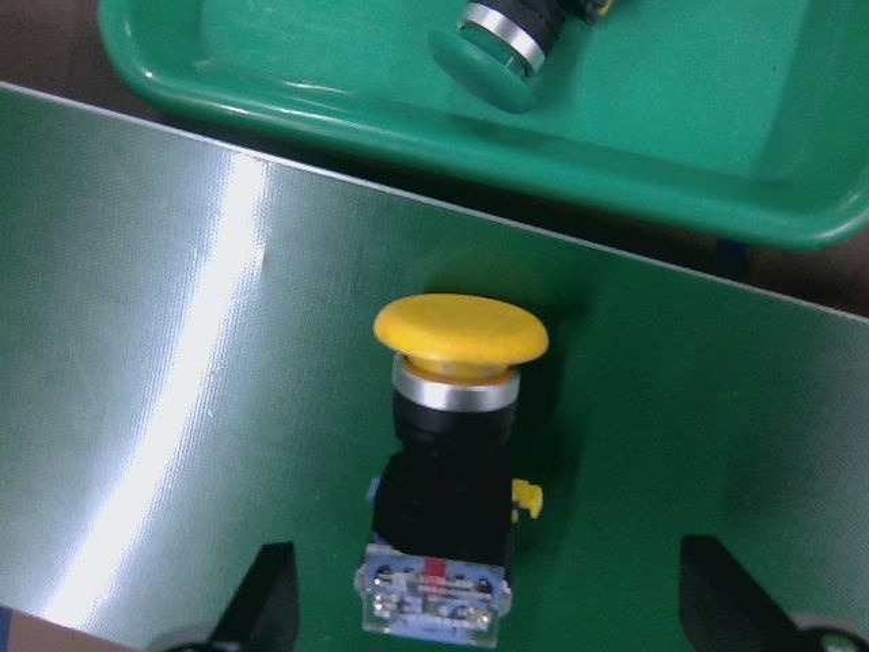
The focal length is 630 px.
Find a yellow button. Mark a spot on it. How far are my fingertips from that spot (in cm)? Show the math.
Where the fingertips would meet: at (483, 553), depth ≈ 16.0 cm
Yellow button: at (454, 336), depth ≈ 13.1 cm
Ahead = object depth − fingertip depth = 13.1 − 16.0 = -2.9 cm
Right of the fingertips ≈ -0.8 cm
Down from the fingertips ≈ -5.6 cm
Total distance = √(ahead² + right² + down²) = √((-2.9)² + (-0.8)² + (-5.6)²) = 6.4 cm
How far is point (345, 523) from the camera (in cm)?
17.2
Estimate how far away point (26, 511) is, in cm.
18.2
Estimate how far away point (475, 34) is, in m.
0.18
